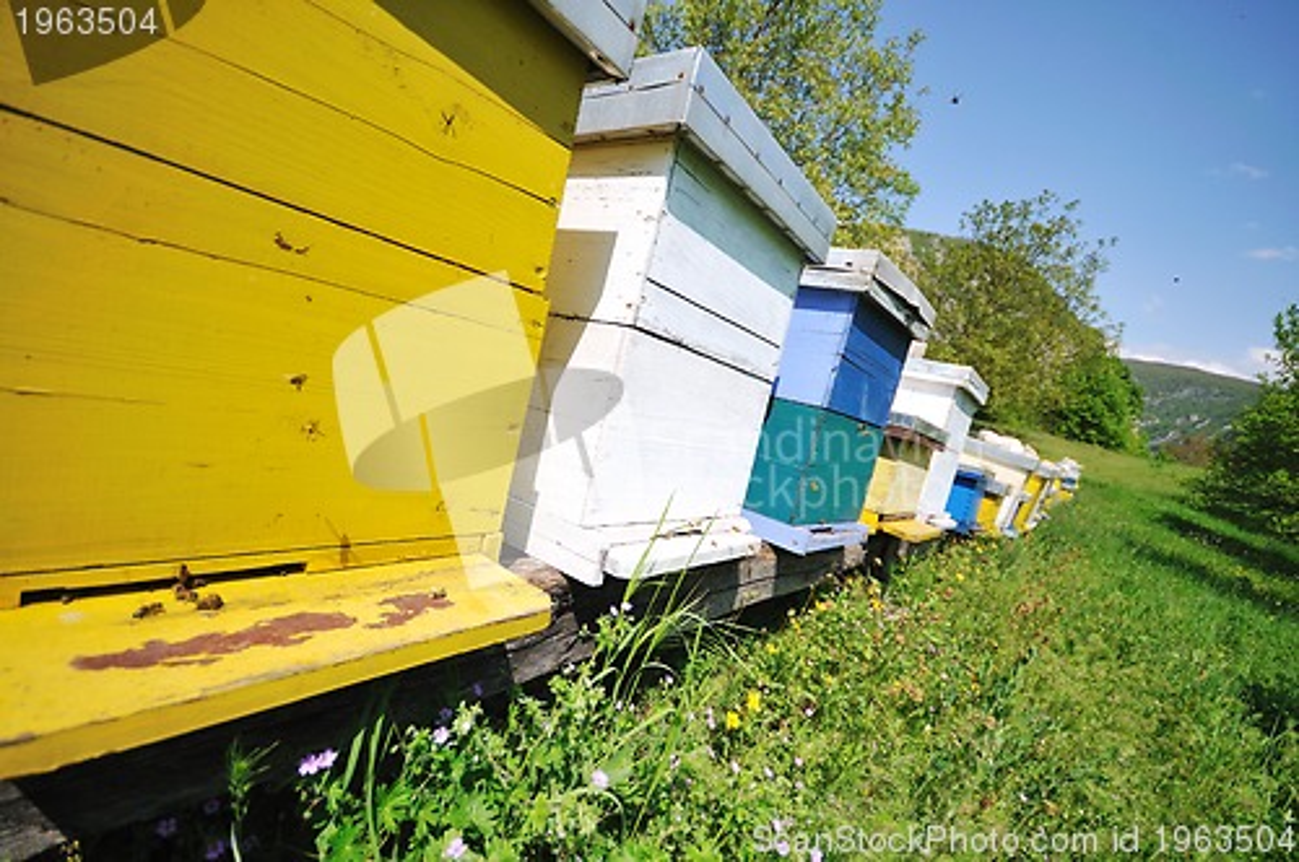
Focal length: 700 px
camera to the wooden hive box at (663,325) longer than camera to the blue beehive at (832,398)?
no

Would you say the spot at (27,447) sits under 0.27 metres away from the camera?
no

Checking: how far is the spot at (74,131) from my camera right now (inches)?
around 17.4 inches

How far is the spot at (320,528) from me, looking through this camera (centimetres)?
around 59.8 centimetres

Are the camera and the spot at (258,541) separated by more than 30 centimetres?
yes

